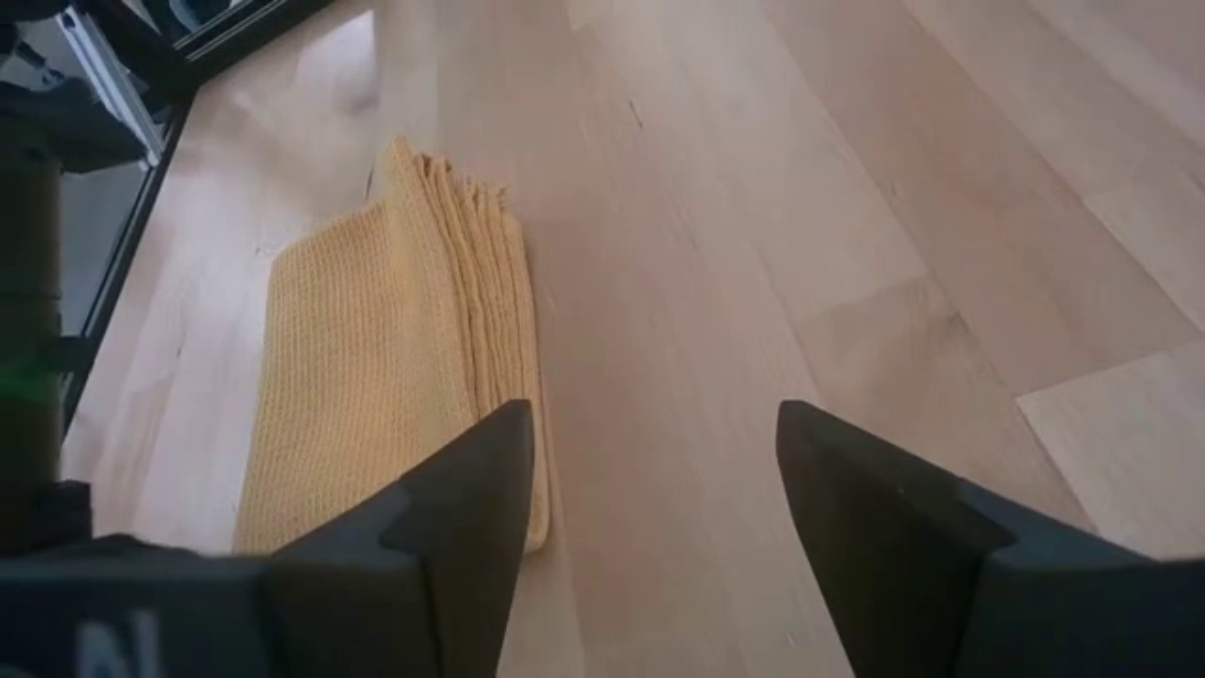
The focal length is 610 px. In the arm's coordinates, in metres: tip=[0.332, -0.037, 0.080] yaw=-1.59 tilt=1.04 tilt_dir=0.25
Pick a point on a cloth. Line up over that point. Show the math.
Cloth: at (400, 332)
Where the gripper would land: (768, 567)
Offset right in the image ≈ -0.134 m
Offset up in the image ≈ 0.103 m
Image right, in the arm's axes = (cos(yaw), sin(yaw)) = (cos(-1.59), sin(-1.59)) = (-0.019, -1.000)
Image up, in the arm's axes = (-sin(yaw), cos(yaw)) = (1.000, -0.019)
Move = offset right · image right + offset up · image up = -0.134 · (-0.019, -1.000) + 0.103 · (1.000, -0.019) = (0.106, 0.132) m
Target = tip + move = (0.332, -0.037) + (0.106, 0.132) = (0.438, 0.095) m
Length of the move = √(0.106² + 0.132²) = 0.169 m
Lined up before the move (within 0.02 m)? 0.169 ≥ 0.02, so no
